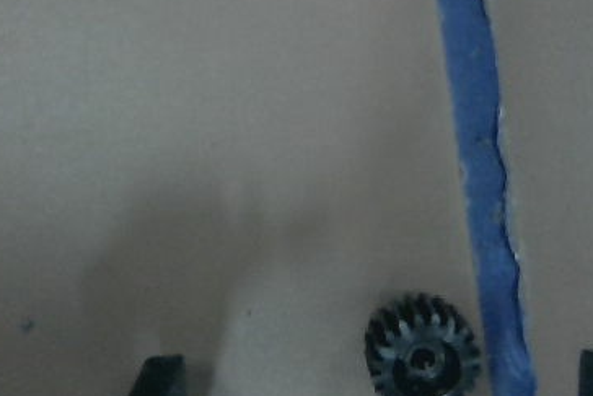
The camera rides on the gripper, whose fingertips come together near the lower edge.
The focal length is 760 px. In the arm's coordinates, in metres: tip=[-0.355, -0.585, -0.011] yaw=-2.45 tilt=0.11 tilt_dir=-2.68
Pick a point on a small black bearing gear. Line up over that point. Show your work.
Small black bearing gear: pixel (424, 356)
Spot straight below the gripper: (378, 379)
Error right in the picture ≈ 0.008 m
Error up in the picture ≈ 0.009 m
Picture right, in the arm's axes = (cos(yaw), sin(yaw)) = (cos(-2.45), sin(-2.45)) = (-0.770, -0.638)
Picture up, in the arm's axes = (-sin(yaw), cos(yaw)) = (0.638, -0.770)
Move = error right × picture right + error up × picture up = 0.008 × (-0.770, -0.638) + 0.009 × (0.638, -0.770) = (0.000, -0.012) m
New position = tip + move = (-0.355, -0.585) + (0.000, -0.012) = (-0.355, -0.597) m
Distance to move = √(0.000² + (-0.012)²) = 0.012 m
Lined up already (within 0.02 m)? 0.012 < 0.02, so yes
